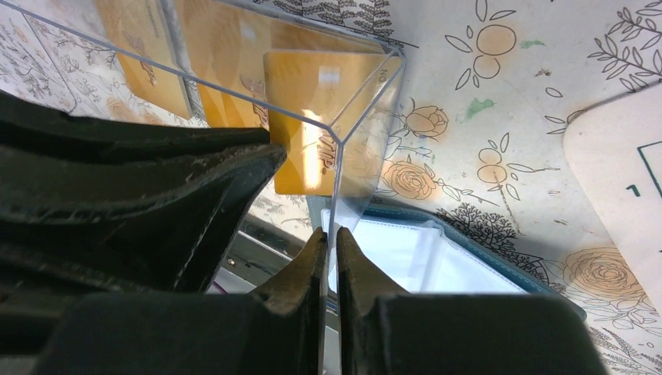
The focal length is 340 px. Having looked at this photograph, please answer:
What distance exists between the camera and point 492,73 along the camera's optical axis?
0.126 m

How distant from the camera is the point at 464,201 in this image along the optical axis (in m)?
0.174

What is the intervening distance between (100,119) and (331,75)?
82mm

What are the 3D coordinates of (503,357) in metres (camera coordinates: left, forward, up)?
(-0.015, 0.030, -0.015)

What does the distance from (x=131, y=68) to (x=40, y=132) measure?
17.6cm

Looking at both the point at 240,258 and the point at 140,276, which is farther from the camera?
the point at 240,258

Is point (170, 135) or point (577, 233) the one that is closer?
point (170, 135)

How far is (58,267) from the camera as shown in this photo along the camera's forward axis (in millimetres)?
69

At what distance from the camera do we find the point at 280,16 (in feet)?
0.499

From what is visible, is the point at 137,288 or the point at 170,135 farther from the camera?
the point at 170,135

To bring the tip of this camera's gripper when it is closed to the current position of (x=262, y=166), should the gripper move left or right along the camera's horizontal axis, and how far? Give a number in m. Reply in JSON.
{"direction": "left", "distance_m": 0.029}

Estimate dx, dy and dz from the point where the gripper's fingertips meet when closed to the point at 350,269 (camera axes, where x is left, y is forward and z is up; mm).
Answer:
(-5, -55, -4)

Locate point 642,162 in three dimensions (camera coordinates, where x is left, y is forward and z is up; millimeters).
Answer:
(-111, 120, 11)

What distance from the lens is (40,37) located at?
0.876 feet

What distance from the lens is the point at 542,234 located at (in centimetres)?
16.5

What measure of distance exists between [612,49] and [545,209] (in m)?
0.074

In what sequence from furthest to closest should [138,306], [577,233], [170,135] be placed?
[577,233]
[170,135]
[138,306]

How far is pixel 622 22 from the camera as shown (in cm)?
9.9

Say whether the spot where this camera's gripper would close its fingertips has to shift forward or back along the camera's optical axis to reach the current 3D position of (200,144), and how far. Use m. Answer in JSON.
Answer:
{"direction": "back", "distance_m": 0.020}

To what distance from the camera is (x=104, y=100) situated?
0.289 m

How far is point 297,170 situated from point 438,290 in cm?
12.8

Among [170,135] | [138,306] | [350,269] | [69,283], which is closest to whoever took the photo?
[138,306]

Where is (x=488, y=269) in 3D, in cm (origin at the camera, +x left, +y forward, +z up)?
(-7.9, 17.2, -4.0)

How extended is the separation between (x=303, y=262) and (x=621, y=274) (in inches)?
6.19

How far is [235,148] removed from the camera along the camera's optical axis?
14.0 centimetres

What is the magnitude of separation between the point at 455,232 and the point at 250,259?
0.821ft

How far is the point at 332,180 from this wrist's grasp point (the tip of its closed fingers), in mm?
26
